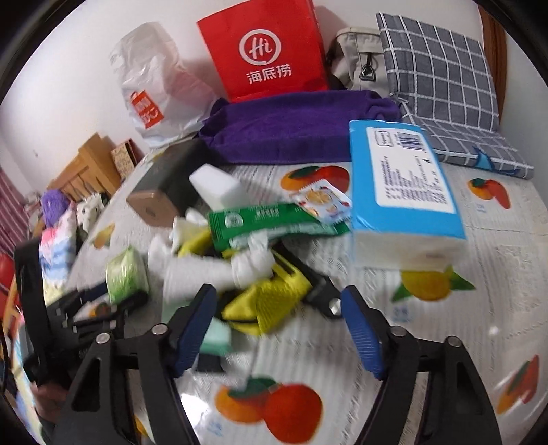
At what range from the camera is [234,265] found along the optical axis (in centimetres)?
14.5

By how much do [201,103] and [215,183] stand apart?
0.33m

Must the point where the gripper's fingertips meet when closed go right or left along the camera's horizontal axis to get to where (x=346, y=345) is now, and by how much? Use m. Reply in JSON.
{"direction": "right", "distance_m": 0.049}

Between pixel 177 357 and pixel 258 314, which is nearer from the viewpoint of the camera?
pixel 177 357

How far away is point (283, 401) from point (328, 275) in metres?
0.11

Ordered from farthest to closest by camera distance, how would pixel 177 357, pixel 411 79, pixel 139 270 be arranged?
1. pixel 411 79
2. pixel 139 270
3. pixel 177 357

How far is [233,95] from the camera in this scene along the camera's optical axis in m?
0.41

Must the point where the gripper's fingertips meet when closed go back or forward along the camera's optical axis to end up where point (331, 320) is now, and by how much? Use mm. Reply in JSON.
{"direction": "forward", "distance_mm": 20}

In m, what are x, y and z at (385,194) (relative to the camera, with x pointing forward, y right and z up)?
(0.136, 0.076, 0.027)

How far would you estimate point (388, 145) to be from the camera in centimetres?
16.7

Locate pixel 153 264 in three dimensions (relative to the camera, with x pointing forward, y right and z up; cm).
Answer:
(18.7, -12.8, -3.2)

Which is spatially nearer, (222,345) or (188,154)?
(222,345)

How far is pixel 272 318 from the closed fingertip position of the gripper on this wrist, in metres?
0.03

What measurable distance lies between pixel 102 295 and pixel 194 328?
22.3cm

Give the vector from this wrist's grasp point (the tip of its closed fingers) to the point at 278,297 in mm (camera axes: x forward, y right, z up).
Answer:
(15, -1, -9)

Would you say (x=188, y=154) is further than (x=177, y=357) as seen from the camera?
Yes

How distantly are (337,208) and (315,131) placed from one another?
0.560 ft

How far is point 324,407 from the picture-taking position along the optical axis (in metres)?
0.11

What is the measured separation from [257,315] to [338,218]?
11.7cm

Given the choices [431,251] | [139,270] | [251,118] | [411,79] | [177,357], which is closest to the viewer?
[177,357]

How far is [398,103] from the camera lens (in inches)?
10.42

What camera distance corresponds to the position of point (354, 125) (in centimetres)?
19.8

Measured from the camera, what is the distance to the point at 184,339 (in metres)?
0.07

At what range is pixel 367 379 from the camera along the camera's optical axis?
115 millimetres

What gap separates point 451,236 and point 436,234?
0.042 feet

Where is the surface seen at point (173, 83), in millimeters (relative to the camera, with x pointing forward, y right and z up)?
(325, -223, 318)

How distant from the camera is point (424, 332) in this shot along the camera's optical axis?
120 mm
